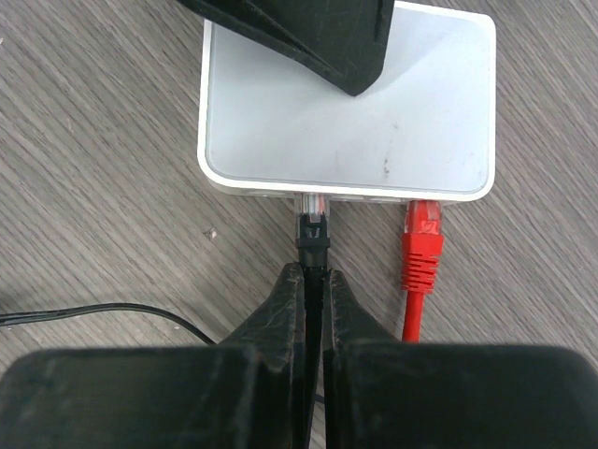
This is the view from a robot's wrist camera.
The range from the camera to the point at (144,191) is 0.147 m.
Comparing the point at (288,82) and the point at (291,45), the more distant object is the point at (288,82).
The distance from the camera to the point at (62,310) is 0.140 m.
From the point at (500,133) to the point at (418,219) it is 0.061 m.
